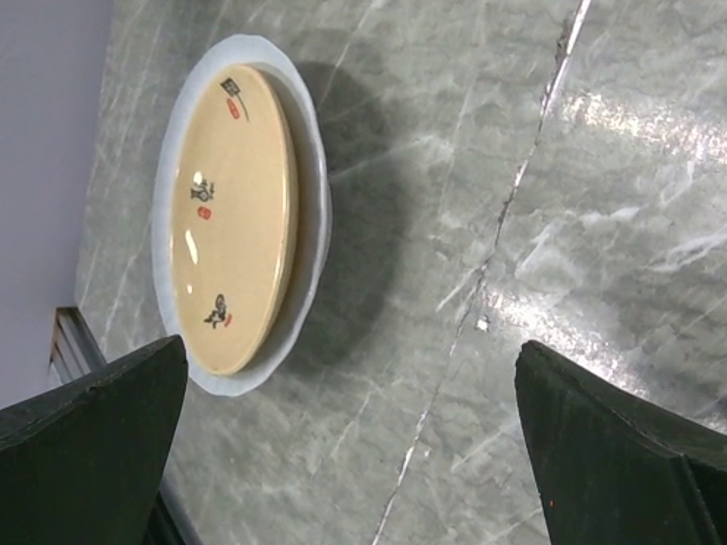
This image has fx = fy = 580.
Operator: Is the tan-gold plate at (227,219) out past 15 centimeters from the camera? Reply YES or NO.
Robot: YES
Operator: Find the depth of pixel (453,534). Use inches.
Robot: 8.9 inches
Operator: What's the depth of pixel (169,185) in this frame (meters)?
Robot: 0.353 meters
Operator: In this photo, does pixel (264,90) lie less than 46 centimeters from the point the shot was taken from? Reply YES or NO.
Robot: YES
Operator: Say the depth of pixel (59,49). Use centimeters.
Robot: 56.3 centimeters
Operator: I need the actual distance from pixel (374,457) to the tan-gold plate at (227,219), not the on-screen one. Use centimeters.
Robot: 15.0 centimeters
